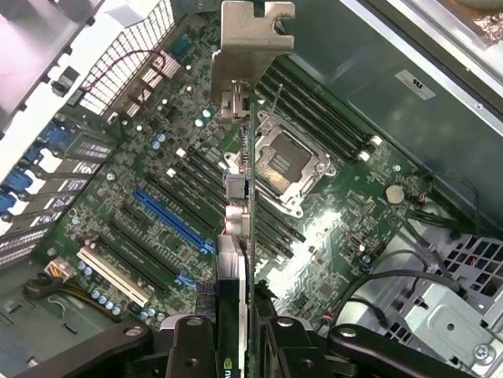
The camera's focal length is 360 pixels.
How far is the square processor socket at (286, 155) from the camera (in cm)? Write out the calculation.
Real span ≈ 7.4 cm
Endpoints: (259, 191), (303, 135)
Span in the image = sqrt((303 - 259)^2 + (191 - 135)^2) = 71 px
Distance = focal length * real span / span in the image = 360 * 7.4 / 71 = 37.5 cm
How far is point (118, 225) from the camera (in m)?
0.37
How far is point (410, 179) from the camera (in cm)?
37.5
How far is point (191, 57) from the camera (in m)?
0.37
